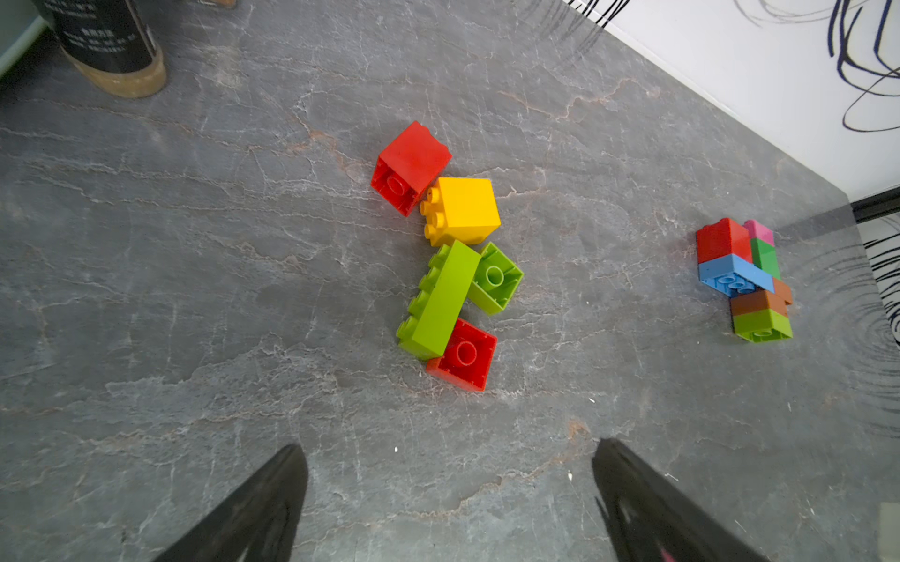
<question>From the camera's view, which way would the lime oblong brick at pixel column 761, row 326 have to be slid to move it toward the gripper, right or left?</question>
<answer>left</answer>
<question>Which direction should a lid resting on the yellow brick at pixel column 461, row 213 be shifted in the image to cover the lime oblong brick at pixel column 761, row 326 instead, left or right?</question>
<answer>right</answer>
<question>Sorting items by how far they are from the camera, farthest first, does the yellow brick at pixel column 461, row 213 come after the lime oblong brick at pixel column 761, row 326?</question>
<answer>yes</answer>
<question>To touch the long lime brick at pixel column 423, row 332, would the camera have to travel farther than the lime oblong brick at pixel column 761, row 326 is from it?</question>
<answer>no</answer>
